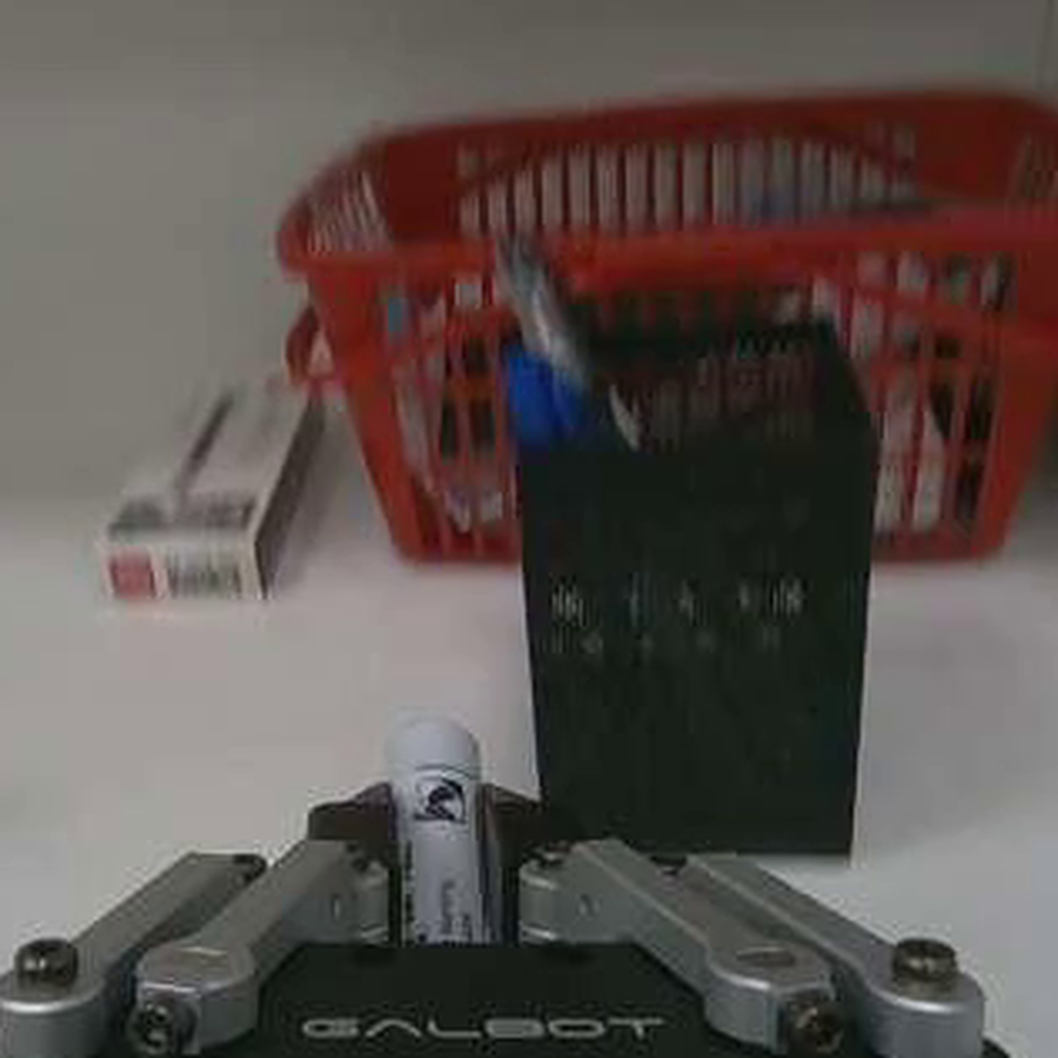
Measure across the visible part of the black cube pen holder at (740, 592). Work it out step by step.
Real span ≈ 6.9 cm
Endpoints: (523, 592), (868, 592)
Span in the image = 868 - 523 = 345 px
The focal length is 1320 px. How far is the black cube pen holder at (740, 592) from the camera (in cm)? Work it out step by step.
Depth = focal length * real span / span in the image = 1320 * 6.9 / 345 = 26.4 cm
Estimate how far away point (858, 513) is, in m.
0.253
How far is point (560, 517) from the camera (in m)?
0.262
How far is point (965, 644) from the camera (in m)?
0.360
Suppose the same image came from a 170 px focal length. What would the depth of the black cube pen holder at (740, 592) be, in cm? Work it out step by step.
Depth = focal length * real span / span in the image = 170 * 6.9 / 345 = 3.4 cm
